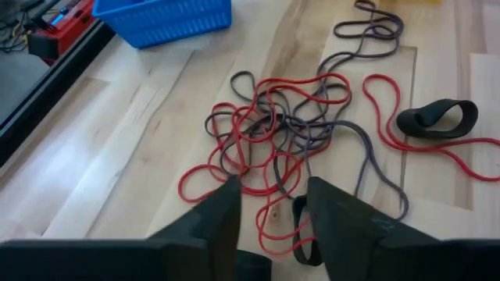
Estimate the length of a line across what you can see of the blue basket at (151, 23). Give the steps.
True span ≈ 13.3 cm
Edges: (107, 24), (230, 24)
Span in pixels = 230 - 107 = 123 px
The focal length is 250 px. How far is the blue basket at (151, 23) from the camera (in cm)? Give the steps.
Depth = focal length · true span / span in pixels = 250 · 13.3 / 123 = 27.0 cm
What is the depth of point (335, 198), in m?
0.082
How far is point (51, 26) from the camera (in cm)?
120.9
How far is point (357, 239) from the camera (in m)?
0.065
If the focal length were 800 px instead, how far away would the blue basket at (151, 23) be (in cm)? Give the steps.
Depth = focal length · true span / span in pixels = 800 · 13.3 / 123 = 86.5 cm
